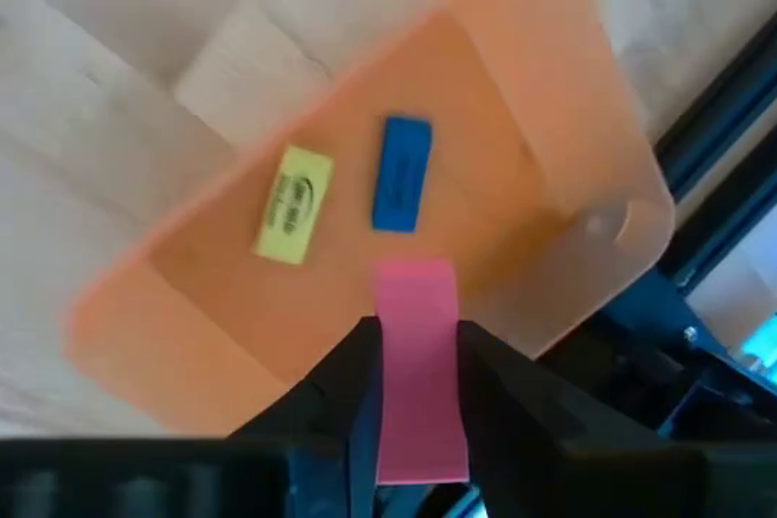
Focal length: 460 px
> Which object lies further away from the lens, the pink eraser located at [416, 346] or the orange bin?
the orange bin
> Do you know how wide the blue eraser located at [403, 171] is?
2.1 cm
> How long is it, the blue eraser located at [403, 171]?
5.4 cm
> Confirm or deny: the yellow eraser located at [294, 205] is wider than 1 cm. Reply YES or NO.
YES
